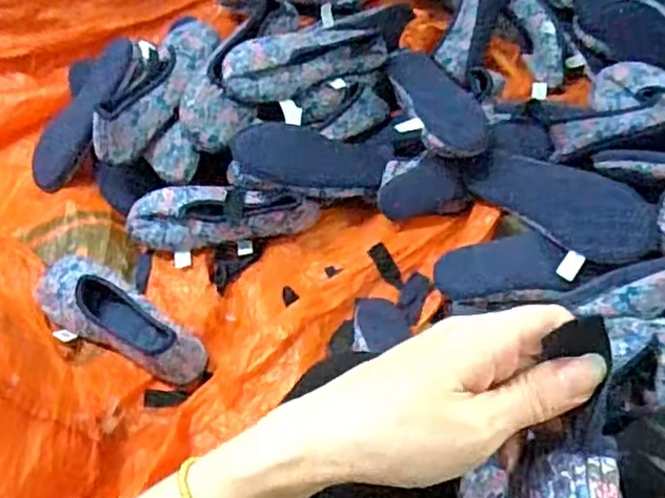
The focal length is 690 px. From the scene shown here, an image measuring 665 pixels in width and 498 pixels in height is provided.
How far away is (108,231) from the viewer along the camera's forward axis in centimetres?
101.4

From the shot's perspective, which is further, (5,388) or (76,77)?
(76,77)

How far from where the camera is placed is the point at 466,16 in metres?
1.11

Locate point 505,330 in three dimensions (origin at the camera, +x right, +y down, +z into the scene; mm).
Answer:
(69, 32, 274)

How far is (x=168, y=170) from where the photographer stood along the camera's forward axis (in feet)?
3.26

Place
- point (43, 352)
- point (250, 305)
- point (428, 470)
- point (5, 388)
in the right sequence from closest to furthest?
point (428, 470) < point (5, 388) < point (43, 352) < point (250, 305)

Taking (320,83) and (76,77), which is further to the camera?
(76,77)

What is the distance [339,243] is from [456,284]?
19.0cm

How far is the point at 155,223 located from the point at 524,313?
0.75 meters

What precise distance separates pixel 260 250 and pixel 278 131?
17.2 cm

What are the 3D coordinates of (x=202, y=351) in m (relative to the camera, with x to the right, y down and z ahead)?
(-0.165, 0.130, 0.884)

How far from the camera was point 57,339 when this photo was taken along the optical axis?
885 mm

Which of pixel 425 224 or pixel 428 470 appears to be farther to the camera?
pixel 425 224

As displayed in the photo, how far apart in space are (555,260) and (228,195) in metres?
0.44

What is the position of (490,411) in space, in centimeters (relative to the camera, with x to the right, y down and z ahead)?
(6.0, 6.1, 26.0)

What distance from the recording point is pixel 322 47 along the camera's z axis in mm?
1012

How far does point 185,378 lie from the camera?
86.5 centimetres

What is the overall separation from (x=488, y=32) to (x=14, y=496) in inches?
36.83

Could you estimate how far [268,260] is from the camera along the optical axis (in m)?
0.97

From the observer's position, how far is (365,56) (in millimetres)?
1035

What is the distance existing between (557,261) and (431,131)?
9.25 inches

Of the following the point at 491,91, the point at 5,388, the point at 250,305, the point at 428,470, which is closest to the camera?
the point at 428,470

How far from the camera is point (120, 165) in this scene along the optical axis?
0.97 metres
